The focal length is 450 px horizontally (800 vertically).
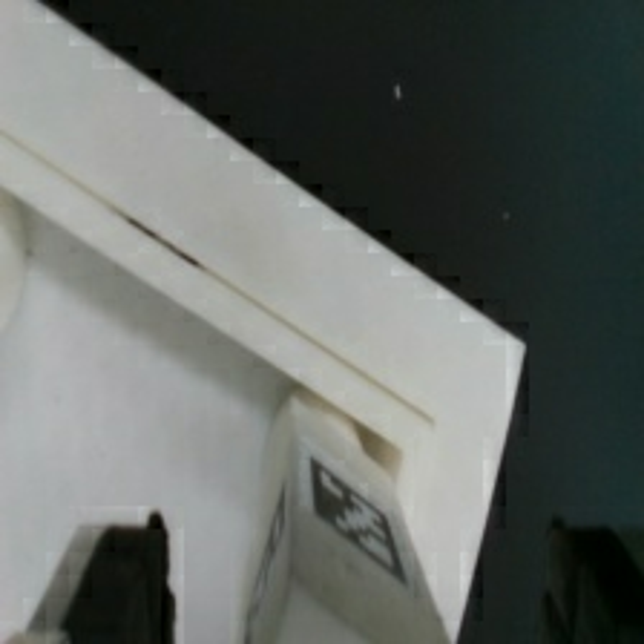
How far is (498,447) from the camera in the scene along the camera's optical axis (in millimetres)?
128

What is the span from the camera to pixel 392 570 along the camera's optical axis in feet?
0.28

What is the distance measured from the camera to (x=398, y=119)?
0.486 ft

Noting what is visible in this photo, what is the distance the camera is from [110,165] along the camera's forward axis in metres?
0.12

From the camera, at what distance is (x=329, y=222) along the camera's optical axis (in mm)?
120

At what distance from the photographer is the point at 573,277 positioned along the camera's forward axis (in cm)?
15.6

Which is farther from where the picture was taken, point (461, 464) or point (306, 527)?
point (461, 464)

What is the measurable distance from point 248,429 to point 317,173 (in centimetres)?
5.2

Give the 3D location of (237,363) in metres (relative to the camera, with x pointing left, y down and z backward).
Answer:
(0.029, 0.009, -0.148)

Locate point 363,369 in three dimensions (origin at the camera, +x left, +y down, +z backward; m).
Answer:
(-0.010, 0.008, -0.124)

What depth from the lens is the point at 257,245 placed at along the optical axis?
11.9 cm

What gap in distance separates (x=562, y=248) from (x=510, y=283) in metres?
0.02

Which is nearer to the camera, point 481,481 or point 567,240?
point 481,481

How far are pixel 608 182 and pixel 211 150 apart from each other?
130mm

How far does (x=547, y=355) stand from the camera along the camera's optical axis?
157 millimetres

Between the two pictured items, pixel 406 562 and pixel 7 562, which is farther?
pixel 7 562

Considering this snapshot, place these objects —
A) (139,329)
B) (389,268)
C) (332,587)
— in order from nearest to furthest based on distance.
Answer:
(332,587), (389,268), (139,329)

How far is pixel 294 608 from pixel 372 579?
0.063ft

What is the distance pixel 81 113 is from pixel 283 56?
59 mm

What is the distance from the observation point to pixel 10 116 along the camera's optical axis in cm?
11.4

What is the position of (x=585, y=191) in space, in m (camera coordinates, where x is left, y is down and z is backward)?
(-0.087, -0.024, -0.154)

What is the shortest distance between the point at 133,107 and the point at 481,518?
11.2cm

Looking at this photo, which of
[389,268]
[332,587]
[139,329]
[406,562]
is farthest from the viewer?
[139,329]
